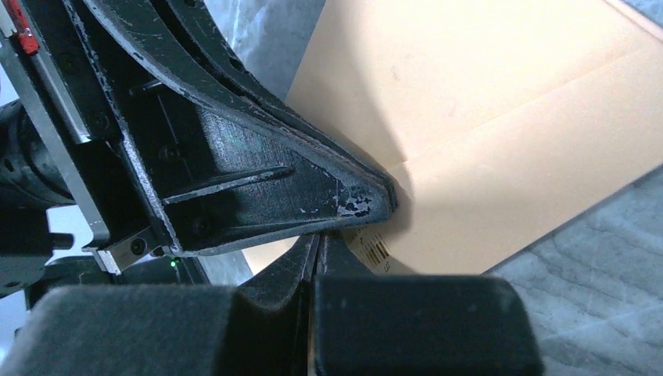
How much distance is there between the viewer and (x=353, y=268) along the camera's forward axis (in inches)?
3.51

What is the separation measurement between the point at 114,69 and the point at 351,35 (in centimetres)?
8.1

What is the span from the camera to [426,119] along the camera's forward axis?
4.19 inches

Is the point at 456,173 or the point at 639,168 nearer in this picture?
the point at 639,168

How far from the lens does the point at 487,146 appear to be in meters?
0.093

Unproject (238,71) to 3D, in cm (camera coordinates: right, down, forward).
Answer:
(-3.8, -4.4, 13.1)

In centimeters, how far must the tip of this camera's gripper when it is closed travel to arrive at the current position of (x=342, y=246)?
4.1

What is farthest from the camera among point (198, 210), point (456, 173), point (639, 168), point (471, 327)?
point (198, 210)

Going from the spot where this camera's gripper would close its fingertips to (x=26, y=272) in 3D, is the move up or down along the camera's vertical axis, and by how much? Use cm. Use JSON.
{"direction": "down", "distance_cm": 3.0}

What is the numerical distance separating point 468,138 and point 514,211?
0.023 meters

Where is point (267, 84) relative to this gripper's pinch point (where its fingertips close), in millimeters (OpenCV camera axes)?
(-32, -73, 33)

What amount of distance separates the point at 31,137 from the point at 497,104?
169 mm

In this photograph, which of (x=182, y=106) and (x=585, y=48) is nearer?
(x=585, y=48)

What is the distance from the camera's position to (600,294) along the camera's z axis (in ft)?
0.255

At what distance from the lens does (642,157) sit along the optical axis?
68 mm

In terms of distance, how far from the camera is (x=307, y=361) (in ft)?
0.219

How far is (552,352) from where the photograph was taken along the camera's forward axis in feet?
0.291

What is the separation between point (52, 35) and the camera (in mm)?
100

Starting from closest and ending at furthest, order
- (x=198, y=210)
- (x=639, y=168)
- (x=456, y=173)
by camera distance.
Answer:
(x=639, y=168) → (x=456, y=173) → (x=198, y=210)

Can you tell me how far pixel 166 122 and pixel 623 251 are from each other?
0.140 m

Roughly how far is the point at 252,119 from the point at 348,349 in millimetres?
92

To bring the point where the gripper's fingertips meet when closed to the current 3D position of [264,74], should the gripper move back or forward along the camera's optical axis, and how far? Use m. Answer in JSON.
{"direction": "forward", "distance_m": 0.034}

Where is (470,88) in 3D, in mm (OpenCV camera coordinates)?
(37, -27, 94)

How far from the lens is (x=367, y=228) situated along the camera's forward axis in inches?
5.40

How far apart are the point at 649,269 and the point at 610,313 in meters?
0.014

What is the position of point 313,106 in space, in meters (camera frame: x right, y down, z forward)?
(-0.011, -0.036, 0.152)

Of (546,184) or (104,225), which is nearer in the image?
(546,184)
